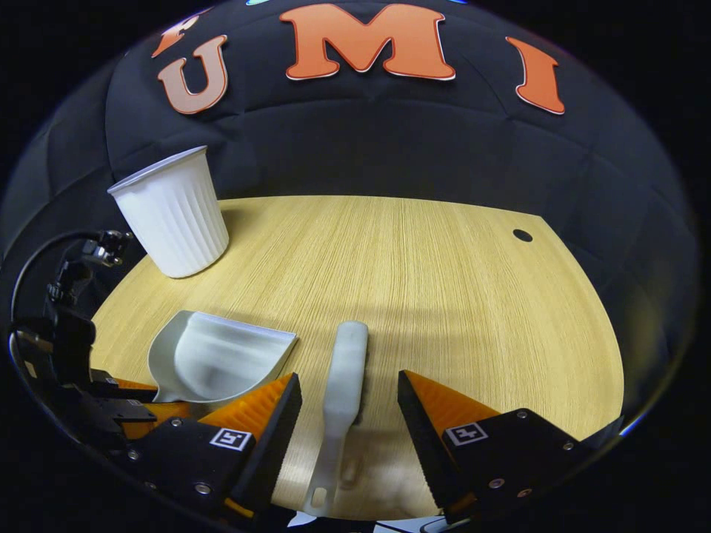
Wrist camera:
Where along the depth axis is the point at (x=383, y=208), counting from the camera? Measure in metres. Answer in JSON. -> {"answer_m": 0.524}
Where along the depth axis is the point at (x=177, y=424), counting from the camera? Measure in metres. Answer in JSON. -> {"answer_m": 0.054}
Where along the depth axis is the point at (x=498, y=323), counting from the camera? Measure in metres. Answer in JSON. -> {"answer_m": 0.269}
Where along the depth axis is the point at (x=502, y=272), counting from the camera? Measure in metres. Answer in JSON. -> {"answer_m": 0.347}
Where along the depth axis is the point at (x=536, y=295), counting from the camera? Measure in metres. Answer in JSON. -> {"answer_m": 0.301}
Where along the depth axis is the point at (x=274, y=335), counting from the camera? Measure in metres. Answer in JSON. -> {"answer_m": 0.261}
